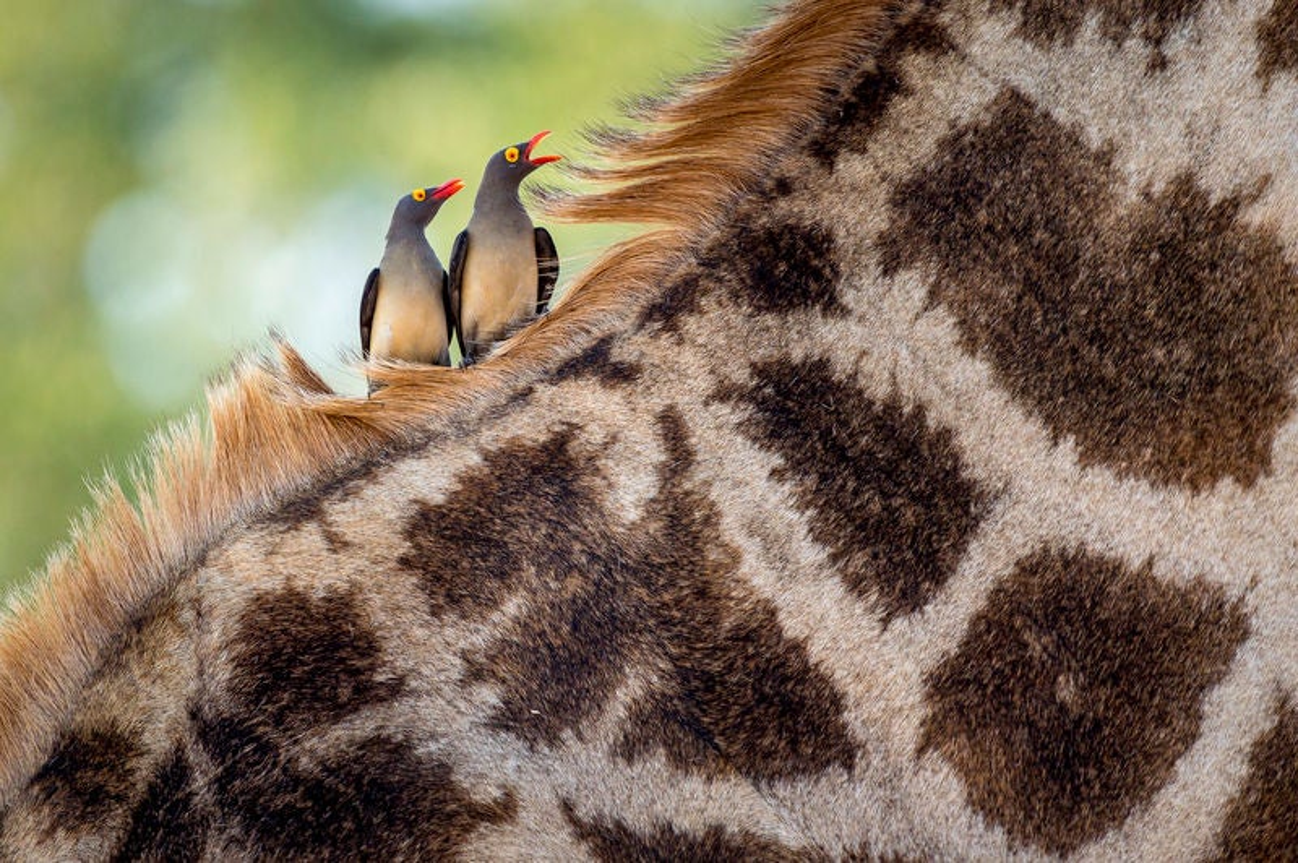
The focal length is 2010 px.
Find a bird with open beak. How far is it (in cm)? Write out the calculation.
Location: (502, 253)
Edge pixels: (476, 357), (523, 141)
Span in the image = sqrt((523 - 476)^2 + (357 - 141)^2) = 221 px
Real span ≈ 12.5 cm
Distance from the camera = focal length * real span / span in the image = 2010 * 12.5 / 221 = 113.7 cm
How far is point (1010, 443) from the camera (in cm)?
102.2
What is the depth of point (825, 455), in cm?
102.8
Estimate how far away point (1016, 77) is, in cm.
103.4
